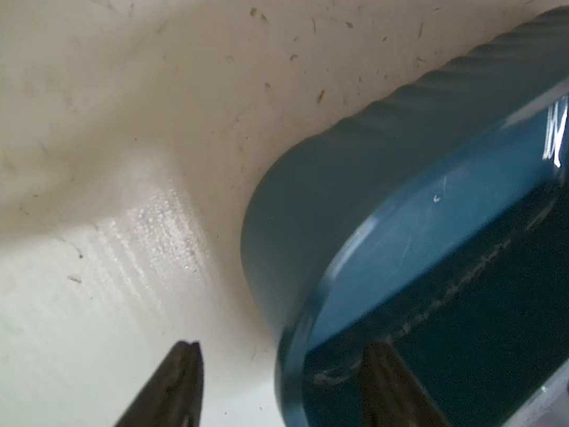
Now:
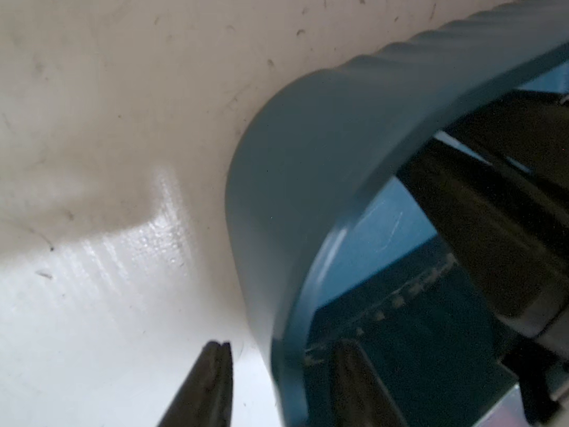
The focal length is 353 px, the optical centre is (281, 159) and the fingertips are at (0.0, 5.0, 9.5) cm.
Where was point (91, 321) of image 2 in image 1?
[116, 322]
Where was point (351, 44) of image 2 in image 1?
[342, 64]
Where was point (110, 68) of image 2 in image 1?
[127, 98]
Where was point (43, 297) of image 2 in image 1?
[74, 299]
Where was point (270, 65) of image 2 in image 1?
[267, 87]
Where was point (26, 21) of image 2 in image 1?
[58, 64]
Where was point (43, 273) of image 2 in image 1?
[74, 278]
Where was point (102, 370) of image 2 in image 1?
[126, 368]
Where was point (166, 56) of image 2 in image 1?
[174, 85]
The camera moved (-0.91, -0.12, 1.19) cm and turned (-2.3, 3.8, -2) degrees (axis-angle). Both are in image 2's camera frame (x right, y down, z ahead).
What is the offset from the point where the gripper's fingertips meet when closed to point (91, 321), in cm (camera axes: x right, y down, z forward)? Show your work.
In image 1: (116, 322)
Lens distortion: small
With the camera's turn undone = (116, 322) rotated by (2.3, -3.8, 2) degrees = (84, 304)
Parallax in y = 304 - 321 = -17 px
Pixels from centre = 304 - 159 = 145 px
Depth = (focal length * move down - pixels from centre * move ahead) / parallax = (353 * (-0.12) - 145 * 1.19) / (-17) = (-42.36 - 172.55) / (-17) = -214.91 / (-17) = 12.6 cm
Right of the camera: about -6.8 cm
Down from the camera: about 5.4 cm
From the fingertips = (right, down, depth) - fingertips = (-6.8, 5.4, 12.6) - (0.0, 5.0, 9.5) = (-6.8, 0.4, 3.1) cm
Between the fingers? no
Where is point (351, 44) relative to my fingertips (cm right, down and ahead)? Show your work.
In image 1: (342, 64)
Lens distortion: small
With the camera's turn undone = (342, 64) rotated by (2.3, -3.8, 2) degrees = (322, 51)
Parallax in x = 322 - 351 = -29 px
Pixels from centre = 322 - 281 = 41 px
Depth = (focal length * move right - pixels from centre * move ahead) / parallax = (353 * (-0.91) - 41 * 1.19) / (-29) = (-321.23 - 48.79) / (-29) = -370.02 / (-29) = 12.8 cm
Right of the camera: about 2.5 cm
Down from the camera: about -3.9 cm
From the fingertips = (right, down, depth) - fingertips = (2.5, -3.9, 12.8) - (0.0, 5.0, 9.5) = (2.5, -8.9, 3.3) cm
Between the fingers? no
